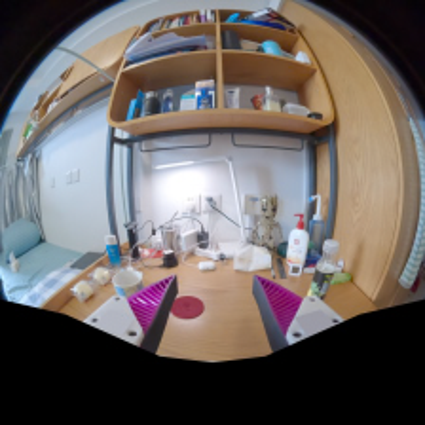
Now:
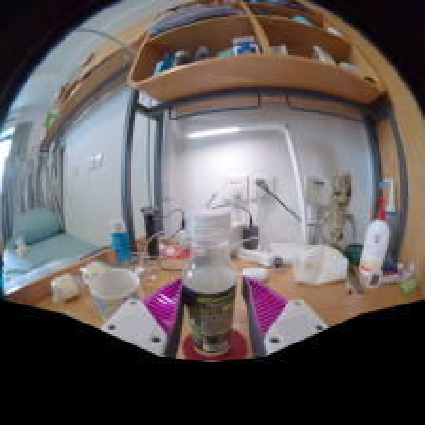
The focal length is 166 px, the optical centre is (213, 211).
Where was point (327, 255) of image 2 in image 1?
[255, 252]
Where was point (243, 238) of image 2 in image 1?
[197, 241]
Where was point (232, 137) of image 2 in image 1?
[188, 163]
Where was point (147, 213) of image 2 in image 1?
[129, 228]
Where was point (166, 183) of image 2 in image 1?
[137, 199]
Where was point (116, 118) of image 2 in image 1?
[90, 137]
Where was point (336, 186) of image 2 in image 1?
[264, 205]
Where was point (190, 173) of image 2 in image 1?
[156, 191]
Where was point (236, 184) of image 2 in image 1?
[191, 201]
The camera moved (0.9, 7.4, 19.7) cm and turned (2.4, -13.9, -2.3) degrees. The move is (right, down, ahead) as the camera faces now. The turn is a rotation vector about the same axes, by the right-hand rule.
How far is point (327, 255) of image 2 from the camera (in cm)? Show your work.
Same point in image 1: (255, 252)
Lens distortion: too large to triangulate
Depth ≈ 30.1 cm
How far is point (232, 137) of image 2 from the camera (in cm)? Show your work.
Same point in image 1: (188, 163)
Lens distortion: too large to triangulate
Depth ≈ 53.8 cm
